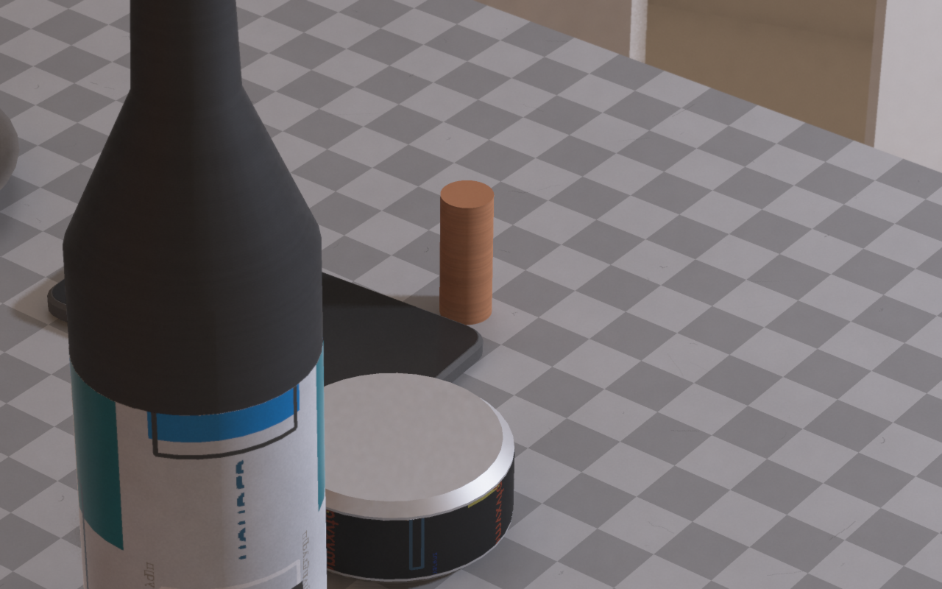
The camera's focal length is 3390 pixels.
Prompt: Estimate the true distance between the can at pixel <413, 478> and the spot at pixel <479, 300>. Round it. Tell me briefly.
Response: The distance is about 6 inches.

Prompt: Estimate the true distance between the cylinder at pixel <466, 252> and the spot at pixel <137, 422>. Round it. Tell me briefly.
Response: The distance is about 12 inches.

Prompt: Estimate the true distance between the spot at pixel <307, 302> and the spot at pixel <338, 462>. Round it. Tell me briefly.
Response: The distance is about 7 inches.

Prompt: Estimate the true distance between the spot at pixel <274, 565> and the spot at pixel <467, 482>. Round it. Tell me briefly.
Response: The distance is about 6 inches.

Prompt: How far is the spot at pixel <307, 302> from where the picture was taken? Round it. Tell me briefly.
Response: The depth is 39 inches.

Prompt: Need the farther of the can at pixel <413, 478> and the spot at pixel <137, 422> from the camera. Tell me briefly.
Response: The can at pixel <413, 478> is the more distant one.

